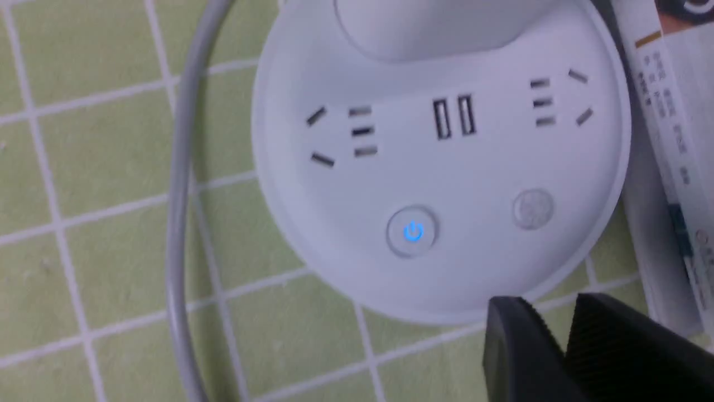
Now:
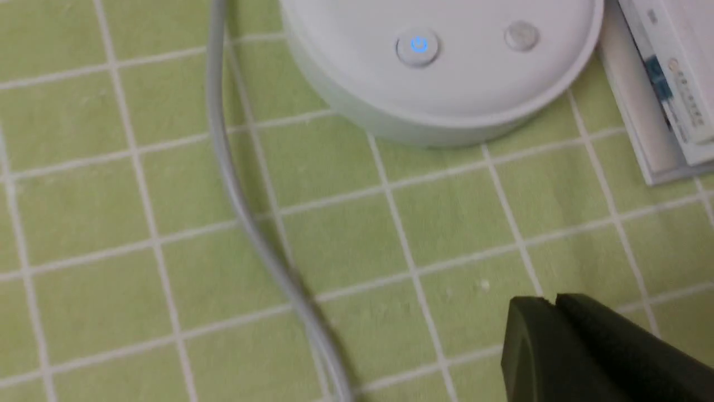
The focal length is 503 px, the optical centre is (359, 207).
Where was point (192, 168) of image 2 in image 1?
[150, 354]
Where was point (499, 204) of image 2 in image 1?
hidden
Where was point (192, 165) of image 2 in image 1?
[150, 349]
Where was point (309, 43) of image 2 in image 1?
[286, 231]
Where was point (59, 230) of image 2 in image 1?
out of view
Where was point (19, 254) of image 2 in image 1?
out of view
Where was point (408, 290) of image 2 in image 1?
out of view
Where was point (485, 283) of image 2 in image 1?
out of view
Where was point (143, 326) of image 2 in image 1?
out of view
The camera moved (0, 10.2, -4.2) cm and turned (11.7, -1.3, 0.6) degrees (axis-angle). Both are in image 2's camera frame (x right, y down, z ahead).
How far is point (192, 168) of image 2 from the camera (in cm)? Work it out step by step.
Match in image 1: (150, 354)
Lens distortion: small
With the camera's turn undone = (150, 354) rotated by (-11.7, 1.3, -0.6) degrees = (148, 475)
Parallax in y = 475 - 168 = 307 px
Pixels from centre = 475 - 207 = 268 px
Depth = (focal length × move down - pixels from centre × move ahead) / parallax = (503 × 10.2 - 268 × (-4.2)) / 307 = (5130.6 - (-1125.6)) / 307 = 6256.2 / 307 = 20.4 cm
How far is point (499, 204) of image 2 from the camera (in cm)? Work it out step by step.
Match in image 1: hidden, so can't triangulate
Depth ≈ 22.0 cm
